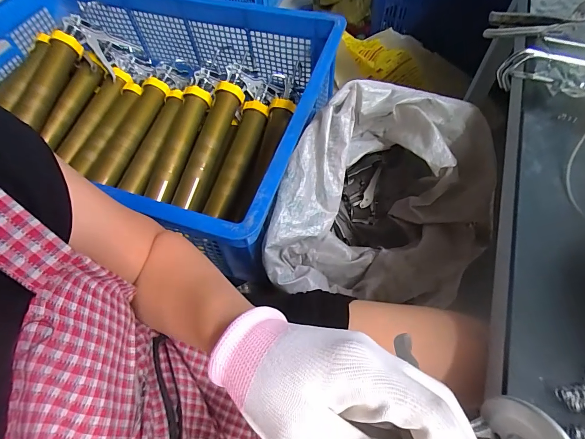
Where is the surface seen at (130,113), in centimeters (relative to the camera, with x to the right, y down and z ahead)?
(-38.4, -25.1, 80.4)

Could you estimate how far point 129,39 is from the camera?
0.93 metres

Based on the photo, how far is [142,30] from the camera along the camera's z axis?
0.90 m

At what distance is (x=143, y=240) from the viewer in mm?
330

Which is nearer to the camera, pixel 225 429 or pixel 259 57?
pixel 225 429

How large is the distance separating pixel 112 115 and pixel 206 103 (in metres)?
0.23

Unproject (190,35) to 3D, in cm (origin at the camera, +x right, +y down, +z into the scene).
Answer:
(-26.4, -47.5, 87.6)

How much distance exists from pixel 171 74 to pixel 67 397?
84.9 centimetres

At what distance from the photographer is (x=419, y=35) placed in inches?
45.23

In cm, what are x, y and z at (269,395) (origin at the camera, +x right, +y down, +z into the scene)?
(-1.2, 8.9, 17.1)

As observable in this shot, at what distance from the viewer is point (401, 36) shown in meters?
1.16

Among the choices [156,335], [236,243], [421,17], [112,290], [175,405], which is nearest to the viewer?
[112,290]

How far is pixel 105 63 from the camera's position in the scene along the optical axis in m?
0.86

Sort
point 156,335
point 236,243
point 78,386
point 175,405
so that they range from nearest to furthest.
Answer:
point 78,386, point 175,405, point 156,335, point 236,243

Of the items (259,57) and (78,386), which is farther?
(259,57)

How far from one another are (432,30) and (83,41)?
102.0 centimetres

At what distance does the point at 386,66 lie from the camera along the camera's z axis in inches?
44.99

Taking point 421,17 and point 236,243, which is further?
point 421,17

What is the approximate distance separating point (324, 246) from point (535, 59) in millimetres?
399

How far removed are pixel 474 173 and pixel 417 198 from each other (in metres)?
0.10

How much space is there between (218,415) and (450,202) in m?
0.47

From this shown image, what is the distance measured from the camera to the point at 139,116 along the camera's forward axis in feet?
2.62

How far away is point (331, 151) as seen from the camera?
53.8cm
